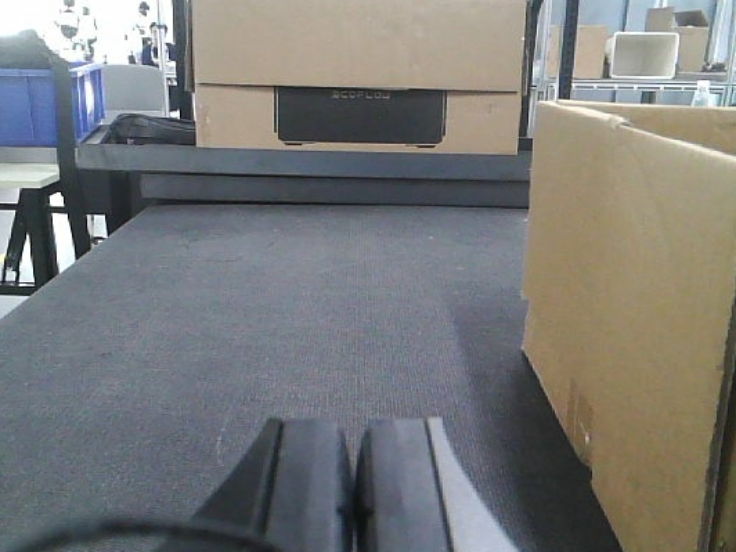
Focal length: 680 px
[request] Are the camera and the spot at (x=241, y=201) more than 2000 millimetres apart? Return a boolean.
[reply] False
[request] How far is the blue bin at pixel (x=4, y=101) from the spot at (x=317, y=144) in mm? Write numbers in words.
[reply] Seven hundred sixty-five millimetres
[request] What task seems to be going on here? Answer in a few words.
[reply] Idle above an empty stretch of table
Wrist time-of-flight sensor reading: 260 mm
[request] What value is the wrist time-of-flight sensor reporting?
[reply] The wrist time-of-flight sensor is reporting 260 mm.
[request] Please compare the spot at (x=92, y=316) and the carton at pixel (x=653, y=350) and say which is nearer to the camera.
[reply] The carton at pixel (x=653, y=350)
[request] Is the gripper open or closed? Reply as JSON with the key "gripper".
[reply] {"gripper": "closed"}
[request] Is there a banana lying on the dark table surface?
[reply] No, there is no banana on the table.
